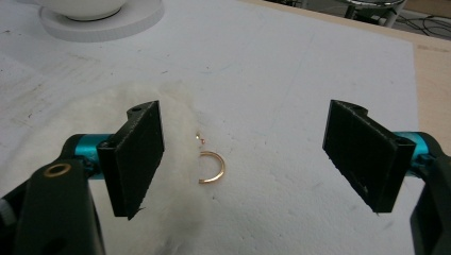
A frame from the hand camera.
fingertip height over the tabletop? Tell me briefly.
The drop is 6.5 centimetres.

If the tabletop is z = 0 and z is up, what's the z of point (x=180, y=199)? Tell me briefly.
It's 0.0 centimetres up.

